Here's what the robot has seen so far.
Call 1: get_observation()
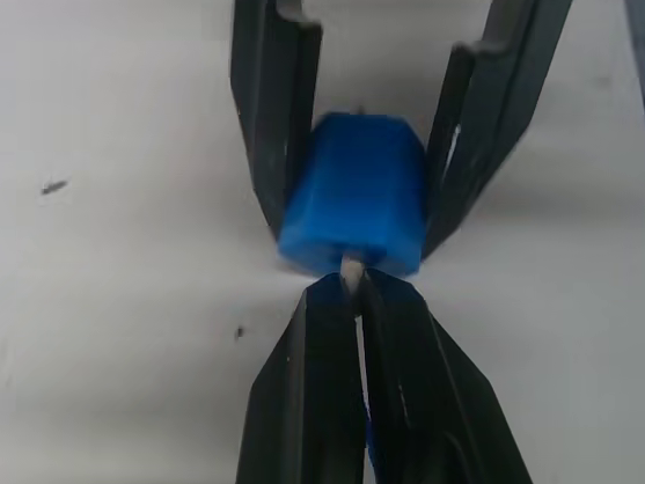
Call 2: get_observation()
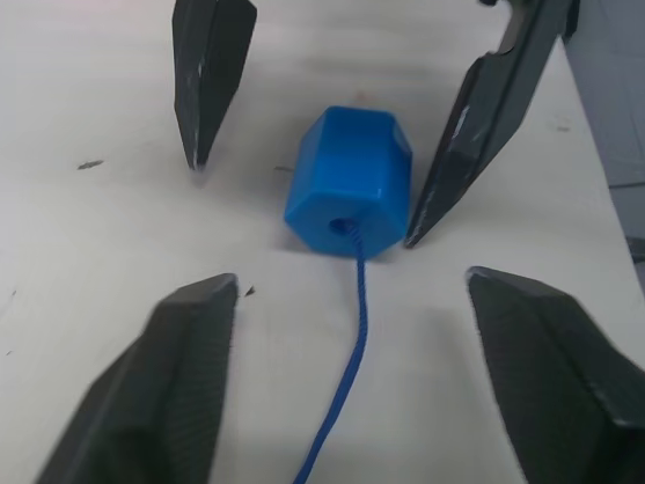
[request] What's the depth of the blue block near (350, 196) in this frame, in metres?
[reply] 0.110
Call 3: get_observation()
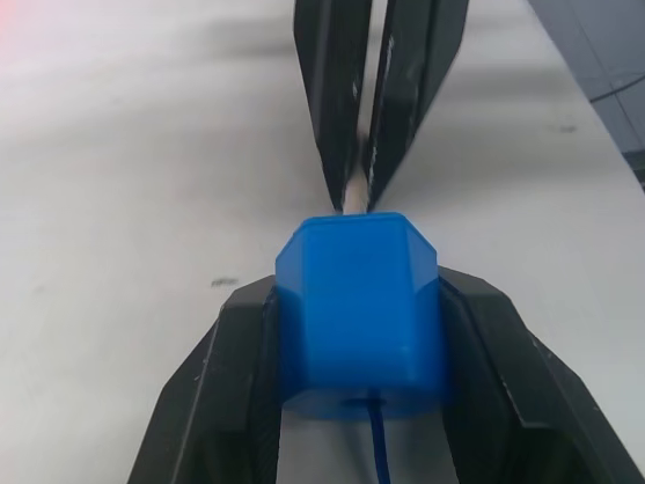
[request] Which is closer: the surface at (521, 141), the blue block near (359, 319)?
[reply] blue block near (359, 319)
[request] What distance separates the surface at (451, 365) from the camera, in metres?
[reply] 0.075
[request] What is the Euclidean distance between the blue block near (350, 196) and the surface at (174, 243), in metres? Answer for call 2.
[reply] 0.058
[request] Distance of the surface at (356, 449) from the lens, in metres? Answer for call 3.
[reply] 0.088
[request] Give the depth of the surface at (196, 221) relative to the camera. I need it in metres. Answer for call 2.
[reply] 0.139
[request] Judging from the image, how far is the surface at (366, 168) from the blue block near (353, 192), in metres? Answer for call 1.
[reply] 0.006
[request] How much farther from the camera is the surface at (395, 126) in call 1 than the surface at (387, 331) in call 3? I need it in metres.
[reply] 0.026
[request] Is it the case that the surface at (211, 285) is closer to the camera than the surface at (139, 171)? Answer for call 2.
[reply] yes
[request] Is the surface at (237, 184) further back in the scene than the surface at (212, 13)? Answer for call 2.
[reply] yes
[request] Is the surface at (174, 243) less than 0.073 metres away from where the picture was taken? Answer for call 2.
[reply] no
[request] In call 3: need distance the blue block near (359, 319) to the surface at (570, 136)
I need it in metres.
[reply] 0.090
